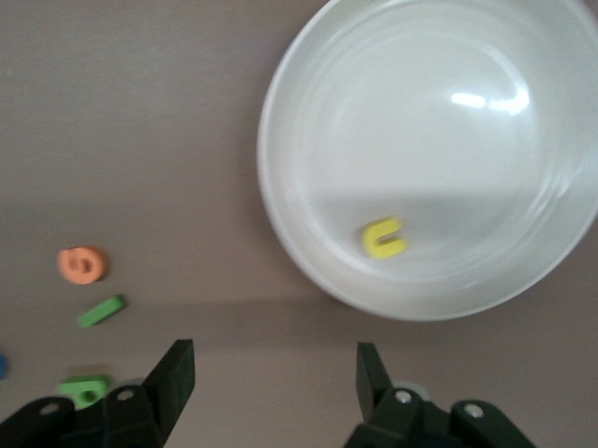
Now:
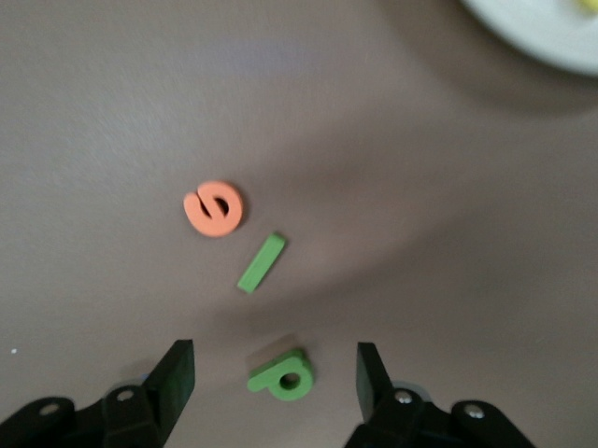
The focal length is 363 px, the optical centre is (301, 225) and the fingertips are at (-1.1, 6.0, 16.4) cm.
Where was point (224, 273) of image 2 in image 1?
[69, 309]
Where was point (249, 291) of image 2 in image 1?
[81, 327]
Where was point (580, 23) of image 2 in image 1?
[361, 259]
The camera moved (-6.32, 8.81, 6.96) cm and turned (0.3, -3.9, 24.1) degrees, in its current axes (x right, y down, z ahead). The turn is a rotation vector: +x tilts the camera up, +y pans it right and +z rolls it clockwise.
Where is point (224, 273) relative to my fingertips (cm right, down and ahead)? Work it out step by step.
Same point in image 1: (69, 309)
Lens distortion: small
Without the rotation = (69, 309) rotated by (-0.3, 3.9, -24.1) degrees = (153, 387)
Disparity in y = 387 - 273 = 114 px
Pixels from centre = 387 - 225 = 162 px
Depth = (focal length * move down - pixels from centre * move ahead) / disparity = (363 * 8.81 - 162 * 6.96) / 114 = (3198.03 - 1127.52) / 114 = 2070.51 / 114 = 18.2 cm
Right of the camera = (x - centre x) * depth / focal length = (224 - 301) * 18.2 / 363 = -3.9 cm
Down from the camera = (y - centre y) * depth / focal length = (273 - 225) * 18.2 / 363 = 2.4 cm
From the fingertips = (right, down, depth) - fingertips = (-3.9, 2.4, 18.2) - (-1.1, 6.0, 16.4) = (-2.8, -3.6, 1.8) cm
Between the fingers? no
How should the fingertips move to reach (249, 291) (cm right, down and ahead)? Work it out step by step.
Same point in image 1: (81, 327)
Lens distortion: small
Without the rotation = (81, 327) rotated by (-0.3, 3.9, -24.1) degrees = (171, 399)
Disparity in y = 399 - 291 = 108 px
Pixels from centre = 399 - 225 = 174 px
Depth = (focal length * move down - pixels from centre * move ahead) / disparity = (363 * 8.81 - 174 * 6.96) / 108 = (3198.03 - 1211.04) / 108 = 1986.99 / 108 = 18.4 cm
Right of the camera = (x - centre x) * depth / focal length = (249 - 301) * 18.4 / 363 = -2.6 cm
Down from the camera = (y - centre y) * depth / focal length = (291 - 225) * 18.4 / 363 = 3.3 cm
From the fingertips = (right, down, depth) - fingertips = (-2.6, 3.3, 18.4) - (-1.1, 6.0, 16.4) = (-1.5, -2.7, 2.0) cm
Between the fingers? no
